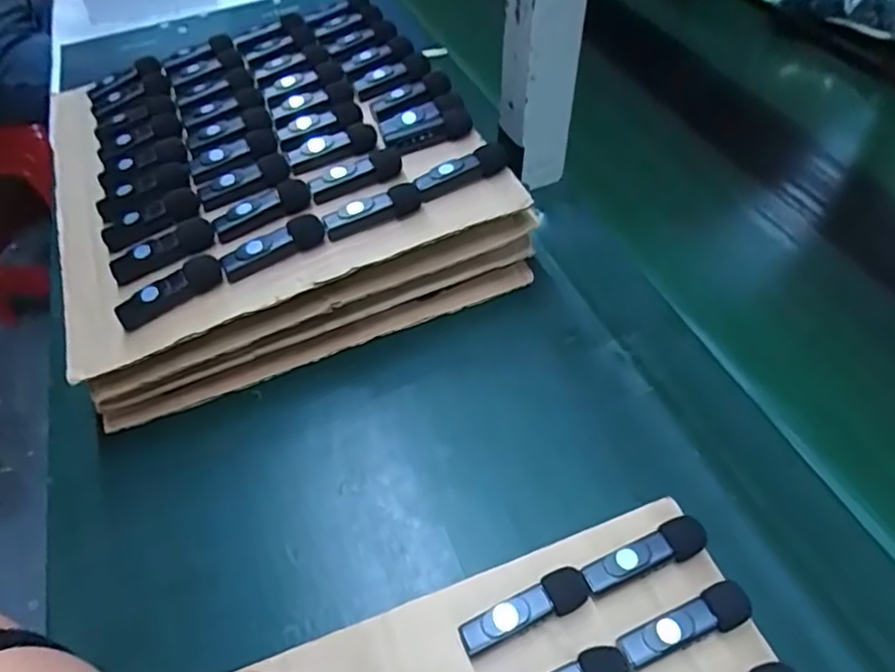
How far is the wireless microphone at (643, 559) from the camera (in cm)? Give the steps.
Edges: (587, 585), (703, 527)
Physical size parallel to the image plane ≈ 6.4 cm
Size in the image = √((703 - 587)² + (585 - 527)²) = 130 px
Focal length ≈ 630 px
Depth = focal length · physical size / size in the image = 630 · 6.4 / 130 = 31.0 cm
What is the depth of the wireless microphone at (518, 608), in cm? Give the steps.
Edges: (461, 638), (585, 580)
Physical size parallel to the image plane ≈ 6.5 cm
Size in the image = √((585 - 461)² + (638 - 580)²) = 137 px
Depth = focal length · physical size / size in the image = 630 · 6.5 / 137 = 29.9 cm
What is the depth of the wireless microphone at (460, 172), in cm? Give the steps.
Edges: (417, 189), (506, 153)
Physical size parallel to the image plane ≈ 6.3 cm
Size in the image = √((506 - 417)² + (189 - 153)²) = 96 px
Depth = focal length · physical size / size in the image = 630 · 6.3 / 96 = 41.3 cm
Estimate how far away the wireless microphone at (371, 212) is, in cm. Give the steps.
Edges: (324, 228), (420, 194)
Physical size parallel to the image plane ≈ 6.4 cm
Size in the image = √((420 - 324)² + (228 - 194)²) = 102 px
Depth = focal length · physical size / size in the image = 630 · 6.4 / 102 = 39.5 cm
